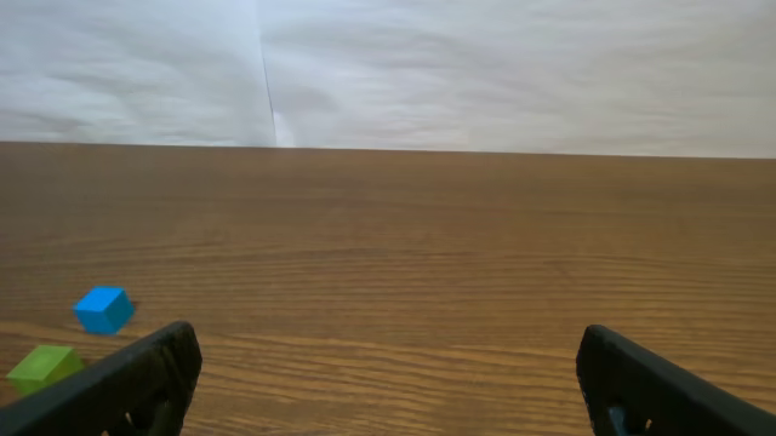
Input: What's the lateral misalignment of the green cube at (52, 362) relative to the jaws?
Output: Just about 22.6 centimetres to the left.
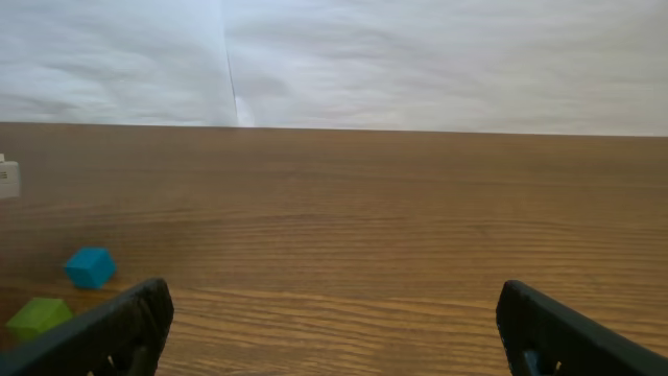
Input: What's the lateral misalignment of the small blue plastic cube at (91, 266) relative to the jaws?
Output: Just about 22.5 centimetres to the left.
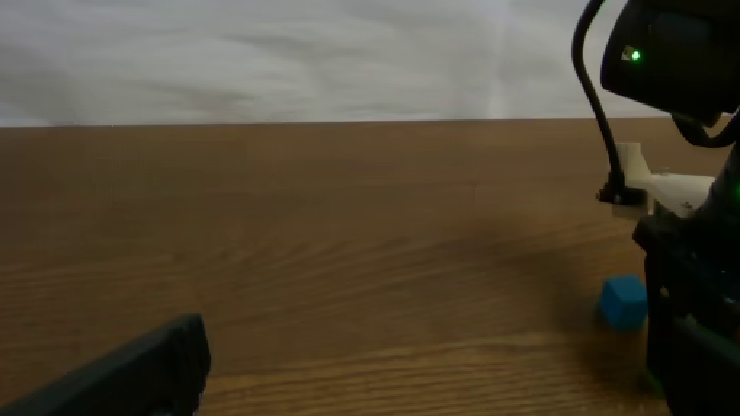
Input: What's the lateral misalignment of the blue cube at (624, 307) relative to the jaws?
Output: Just about 12.8 centimetres to the right.
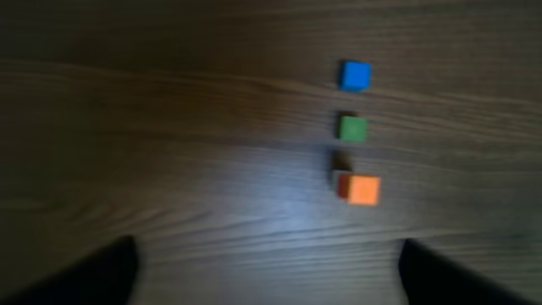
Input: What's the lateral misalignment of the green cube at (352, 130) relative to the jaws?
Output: Just about 8.3 centimetres to the right.
